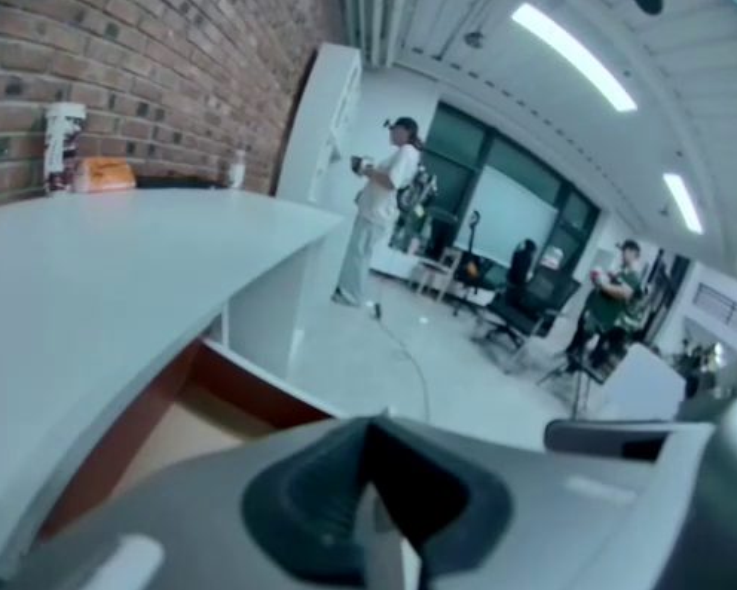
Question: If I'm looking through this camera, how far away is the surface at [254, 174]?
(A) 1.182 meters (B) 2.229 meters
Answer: (A) 1.182 meters

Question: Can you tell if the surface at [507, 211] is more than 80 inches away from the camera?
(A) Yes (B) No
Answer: (A) Yes

